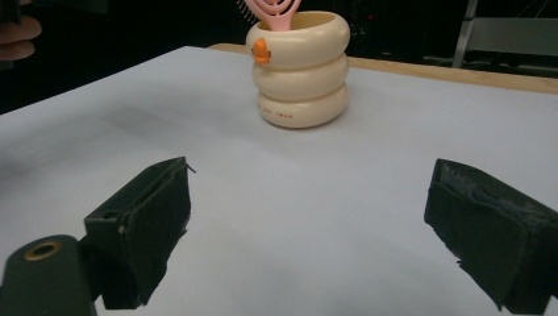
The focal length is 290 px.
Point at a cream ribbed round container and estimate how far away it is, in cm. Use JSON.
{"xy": [300, 62], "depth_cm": 25.7}
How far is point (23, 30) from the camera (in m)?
0.260
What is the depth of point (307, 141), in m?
0.285
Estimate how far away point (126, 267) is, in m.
0.061
